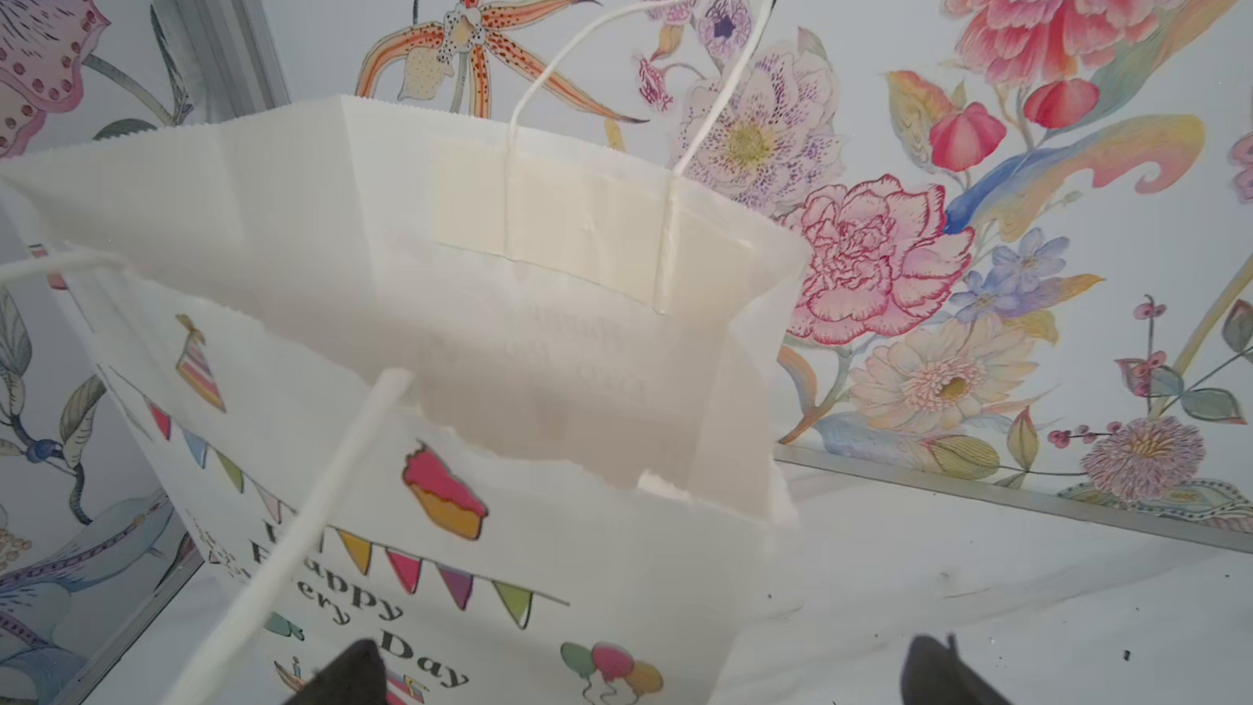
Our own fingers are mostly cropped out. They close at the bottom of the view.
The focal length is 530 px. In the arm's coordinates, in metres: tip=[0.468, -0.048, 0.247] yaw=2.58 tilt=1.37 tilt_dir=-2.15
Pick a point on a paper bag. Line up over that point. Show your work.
Paper bag: pixel (557, 522)
Spot straight below the gripper: below the picture
Gap right in the picture ≈ -0.017 m
Gap up in the picture ≈ 0.020 m
Picture right, in the arm's axes = (cos(yaw), sin(yaw)) = (cos(2.58), sin(2.58)) = (-0.846, 0.533)
Picture up, in the arm's axes = (-sin(yaw), cos(yaw)) = (-0.533, -0.846)
Move = gap right * picture right + gap up * picture up = -0.017 * (-0.846, 0.533) + 0.020 * (-0.533, -0.846) = (0.004, -0.026) m
Target = tip + move = (0.468, -0.048) + (0.004, -0.026) = (0.472, -0.074) m
Distance to move = sqrt(0.004^2 + (-0.026)^2) = 0.026 m
Lined up before the move (within 0.02 m)? 0.026 >= 0.02, so no
